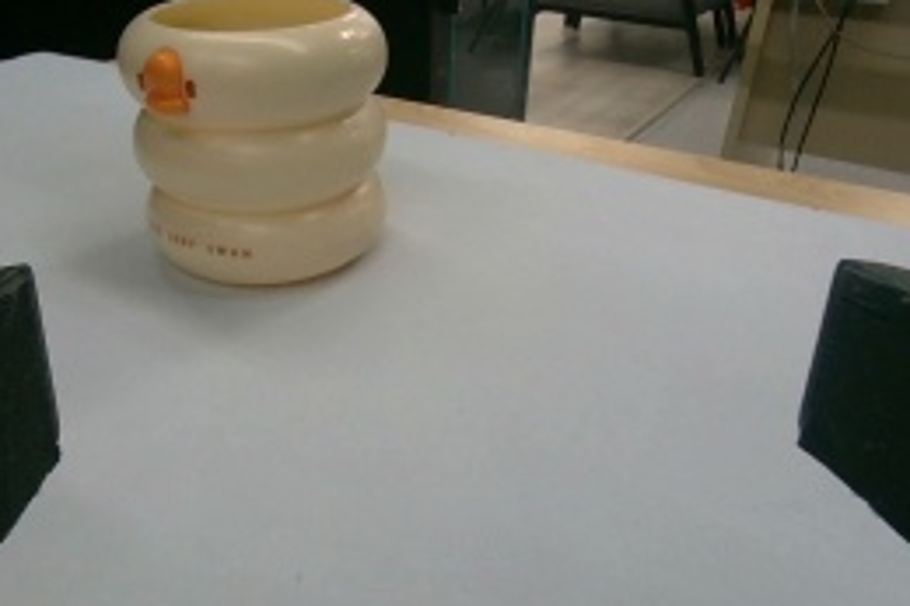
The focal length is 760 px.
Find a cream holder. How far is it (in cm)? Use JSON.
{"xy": [253, 68], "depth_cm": 25.8}
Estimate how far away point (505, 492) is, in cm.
21.3
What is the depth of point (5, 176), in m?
0.416
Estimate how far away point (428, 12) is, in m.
1.521
